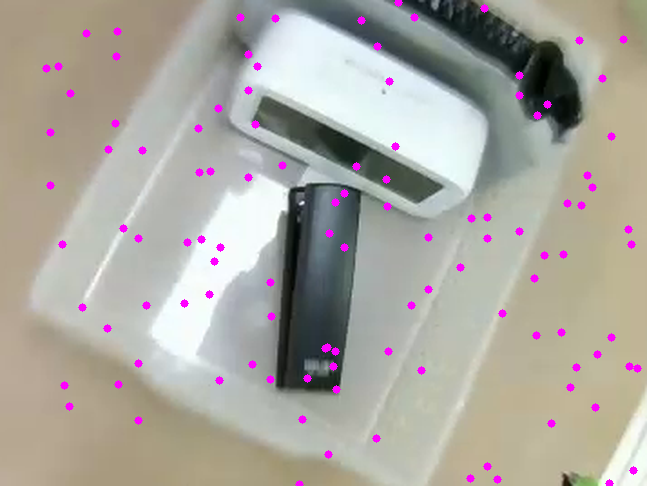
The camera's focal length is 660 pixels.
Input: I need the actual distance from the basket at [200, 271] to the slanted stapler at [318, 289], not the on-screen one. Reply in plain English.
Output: About 2.8 inches apart.
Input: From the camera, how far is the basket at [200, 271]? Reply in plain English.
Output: 14.6 inches from the camera.
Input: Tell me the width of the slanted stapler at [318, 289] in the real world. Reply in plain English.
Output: Around 1.5 inches across.
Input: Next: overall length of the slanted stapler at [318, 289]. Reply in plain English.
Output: I'd put the slanted stapler at [318, 289] at 4.4 inches.
